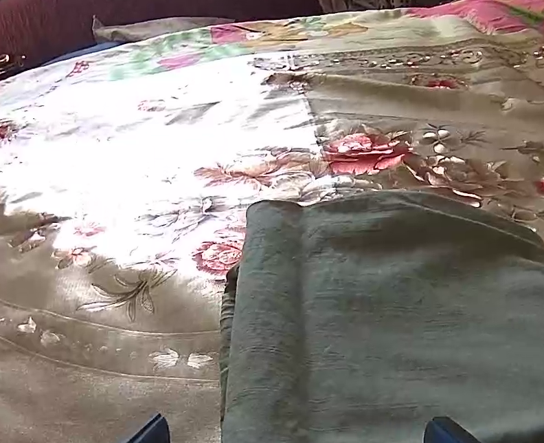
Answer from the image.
### If I'm looking through this camera, how far away is the surface at (x=213, y=292)? [inches] Answer in JSON.
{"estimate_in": 12.7}

### Please determine how far apart the surface at (x=213, y=292) and the surface at (x=239, y=122) are. [inches] Answer in JSON.
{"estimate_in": 13.1}

### Which has the lower depth value, the surface at (x=55, y=387) or the surface at (x=239, y=122)? Answer in JSON.
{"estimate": "surface at (x=55, y=387)"}

### How much extra depth does the surface at (x=91, y=25) have over the surface at (x=257, y=143)? [inches] Answer in JSON.
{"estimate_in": 57.7}

### Which one is less deep in the scene, the surface at (x=112, y=259) or the surface at (x=309, y=67)? Answer in JSON.
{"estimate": "surface at (x=112, y=259)"}

